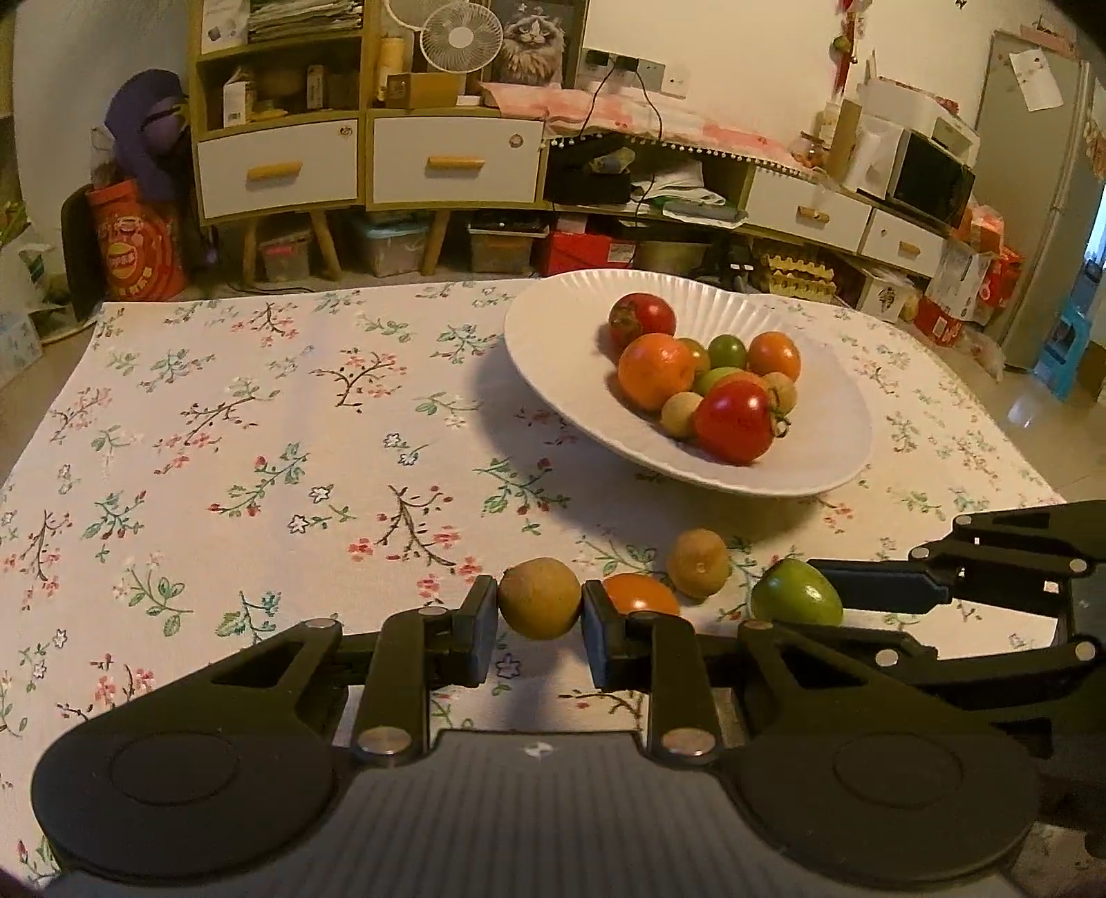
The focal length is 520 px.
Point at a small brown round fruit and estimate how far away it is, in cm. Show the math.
Pixel: (540, 598)
Opposite edges: (540, 557), (540, 640)
Apparent span = 640 − 557 = 83 px
Real span ≈ 2.5 cm
Depth = focal length × real span ÷ apparent span = 520 × 2.5 ÷ 83 = 15.7 cm
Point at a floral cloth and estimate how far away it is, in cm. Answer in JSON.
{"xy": [242, 450], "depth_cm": 22.5}
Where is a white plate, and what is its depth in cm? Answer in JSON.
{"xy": [554, 346], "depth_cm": 27.1}
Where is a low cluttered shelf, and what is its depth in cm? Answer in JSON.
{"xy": [692, 201], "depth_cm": 108.1}
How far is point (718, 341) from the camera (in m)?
0.289
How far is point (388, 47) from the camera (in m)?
0.819
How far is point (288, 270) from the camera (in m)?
1.049
